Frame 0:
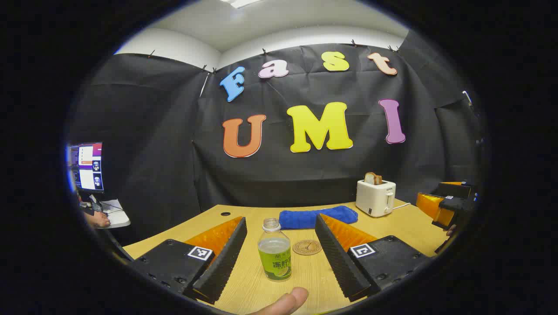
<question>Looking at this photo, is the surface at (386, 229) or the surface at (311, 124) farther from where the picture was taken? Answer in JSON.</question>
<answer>{"value": "surface at (311, 124)"}</answer>
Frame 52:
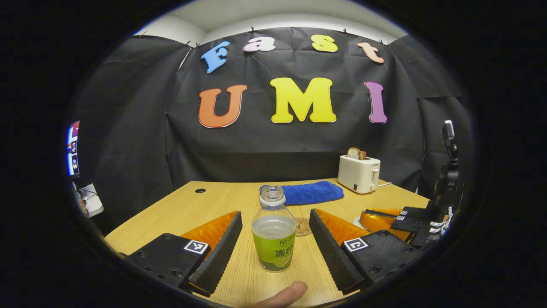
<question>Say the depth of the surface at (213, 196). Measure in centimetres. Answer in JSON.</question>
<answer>{"value_cm": 48}</answer>
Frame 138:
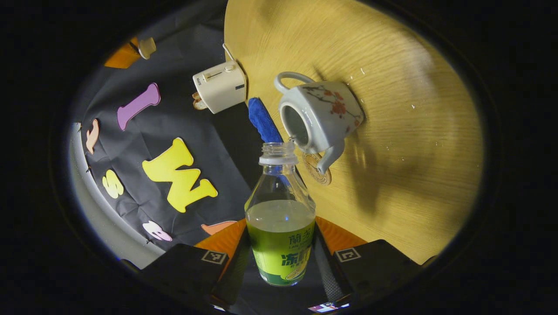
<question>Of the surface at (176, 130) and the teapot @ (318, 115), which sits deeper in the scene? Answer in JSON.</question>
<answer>{"value": "surface at (176, 130)"}</answer>
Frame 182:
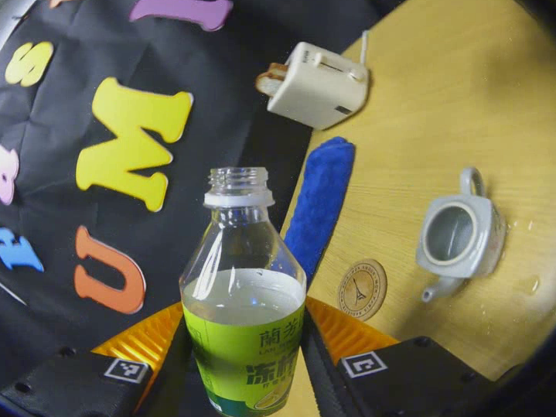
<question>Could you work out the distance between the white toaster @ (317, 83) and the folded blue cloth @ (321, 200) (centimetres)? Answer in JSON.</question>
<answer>{"value_cm": 21}</answer>
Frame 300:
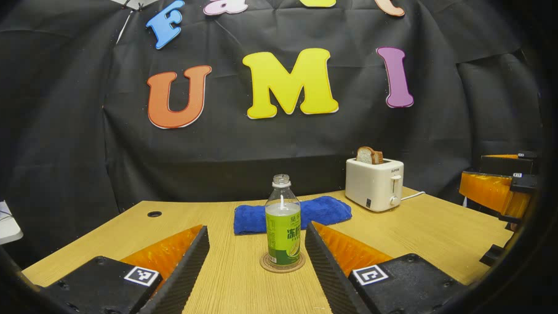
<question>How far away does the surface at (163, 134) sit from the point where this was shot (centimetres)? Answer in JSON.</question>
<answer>{"value_cm": 63}</answer>
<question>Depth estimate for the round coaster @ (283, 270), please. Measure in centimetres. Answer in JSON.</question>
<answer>{"value_cm": 29}</answer>
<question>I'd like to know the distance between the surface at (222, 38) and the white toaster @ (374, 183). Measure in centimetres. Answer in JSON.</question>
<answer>{"value_cm": 82}</answer>
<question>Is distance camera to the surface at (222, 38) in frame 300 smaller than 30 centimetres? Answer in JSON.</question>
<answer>{"value": false}</answer>
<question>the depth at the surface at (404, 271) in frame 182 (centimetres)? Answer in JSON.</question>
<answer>{"value_cm": 22}</answer>
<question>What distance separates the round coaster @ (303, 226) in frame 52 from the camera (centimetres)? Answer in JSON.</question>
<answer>{"value_cm": 29}</answer>
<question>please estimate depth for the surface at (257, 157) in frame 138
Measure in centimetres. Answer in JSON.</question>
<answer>{"value_cm": 56}</answer>
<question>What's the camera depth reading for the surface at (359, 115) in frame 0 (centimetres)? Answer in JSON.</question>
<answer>{"value_cm": 64}</answer>
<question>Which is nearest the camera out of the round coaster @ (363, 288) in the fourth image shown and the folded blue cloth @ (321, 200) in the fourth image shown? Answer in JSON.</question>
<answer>{"value": "round coaster"}</answer>
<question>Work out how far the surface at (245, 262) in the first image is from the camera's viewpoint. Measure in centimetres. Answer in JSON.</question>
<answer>{"value_cm": 26}</answer>
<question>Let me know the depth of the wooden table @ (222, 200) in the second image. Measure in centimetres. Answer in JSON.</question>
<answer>{"value_cm": 46}</answer>
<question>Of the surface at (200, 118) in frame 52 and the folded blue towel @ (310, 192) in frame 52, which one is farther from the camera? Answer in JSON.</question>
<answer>{"value": "surface at (200, 118) in frame 52"}</answer>
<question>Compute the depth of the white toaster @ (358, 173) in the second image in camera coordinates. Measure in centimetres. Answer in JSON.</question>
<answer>{"value_cm": 46}</answer>
